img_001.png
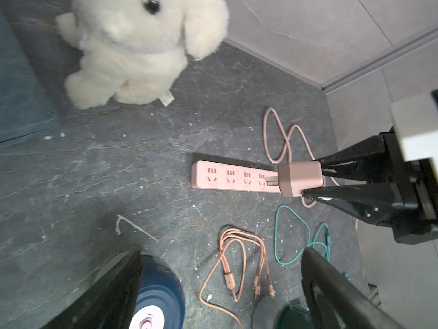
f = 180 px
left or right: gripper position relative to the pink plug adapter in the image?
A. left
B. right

A.

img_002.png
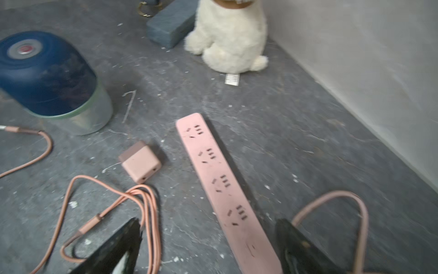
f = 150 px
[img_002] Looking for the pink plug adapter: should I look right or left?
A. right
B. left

B.

